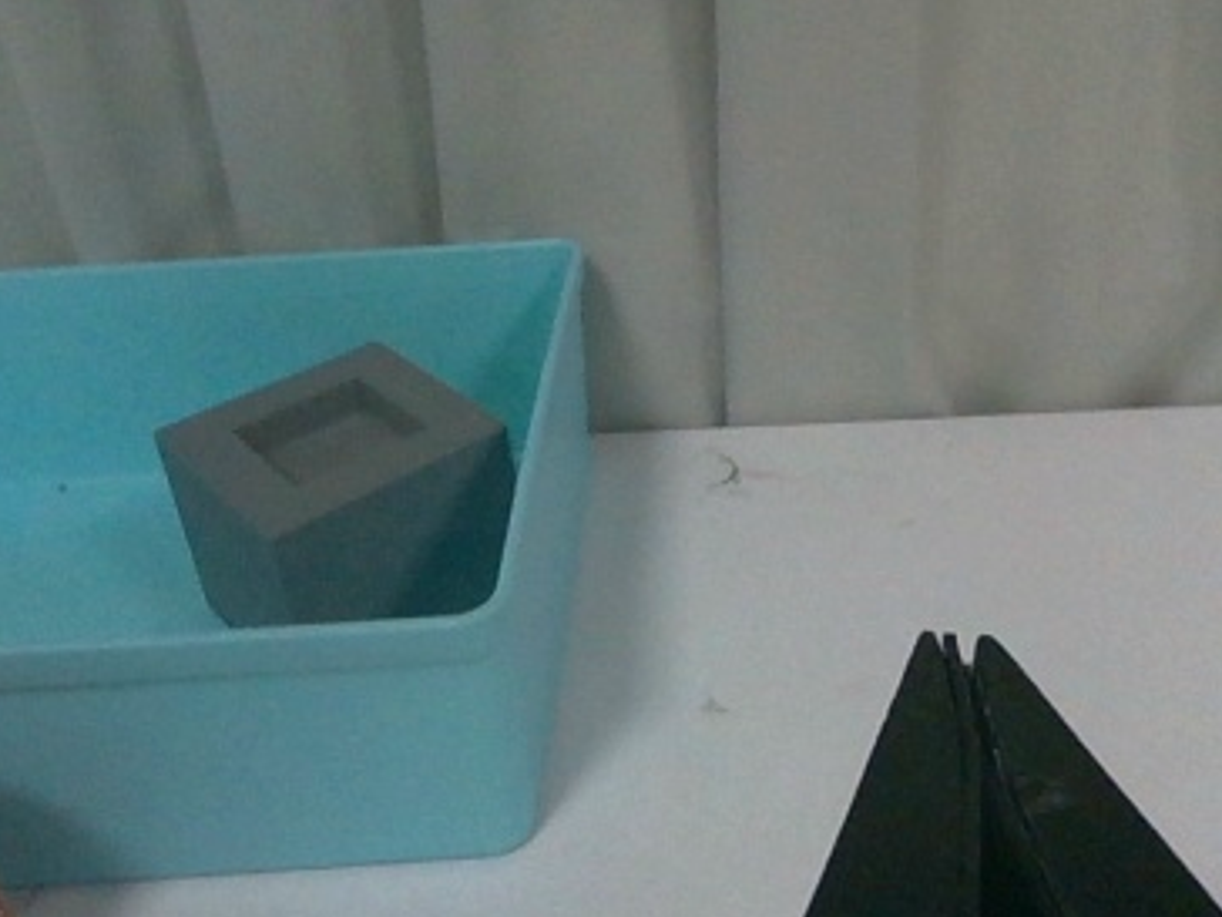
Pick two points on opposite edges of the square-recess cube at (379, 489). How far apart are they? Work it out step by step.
Real span ≈ 12.2 cm
Endpoints: (192, 552), (507, 447)
Span in the image = √((507 - 192)² + (552 - 447)²) = 332 px
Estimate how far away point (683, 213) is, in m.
0.557
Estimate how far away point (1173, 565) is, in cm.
52.5
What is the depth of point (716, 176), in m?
0.551
